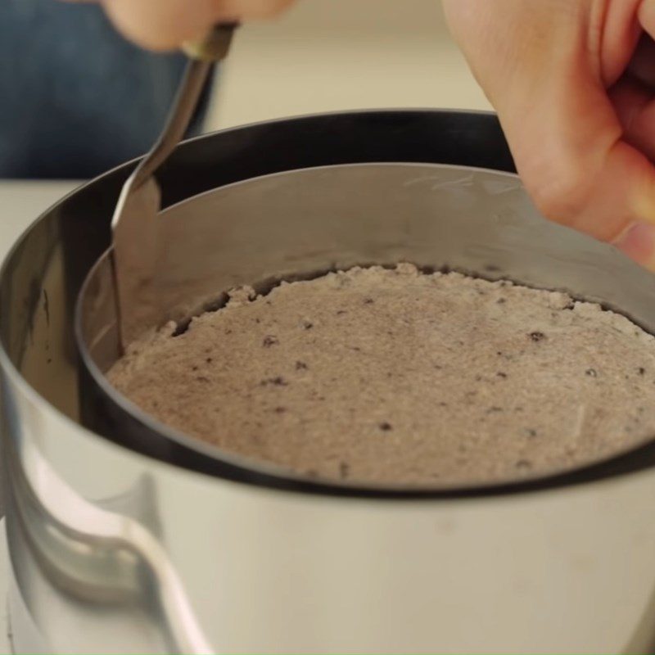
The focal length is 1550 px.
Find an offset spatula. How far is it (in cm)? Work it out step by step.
Pixel: (146, 198)
Edge pixels: (124, 350), (217, 26)
Span in pixels = √((217 - 124)² + (350 - 26)²) = 337 px
Physical span ≈ 10.9 cm
Depth = focal length × physical span / span in pixels = 1550 × 10.9 / 337 = 50.1 cm
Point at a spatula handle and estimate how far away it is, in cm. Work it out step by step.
Pixel: (211, 43)
Edge pixels: (187, 56), (238, 25)
Span in pixels = √((238 - 187)² + (56 - 25)²) = 60 px
Physical span ≈ 1.6 cm
Depth = focal length × physical span / span in pixels = 1550 × 1.6 / 60 = 41.3 cm
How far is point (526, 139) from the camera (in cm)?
48.3
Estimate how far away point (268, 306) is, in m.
0.57
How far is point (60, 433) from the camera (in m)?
0.41
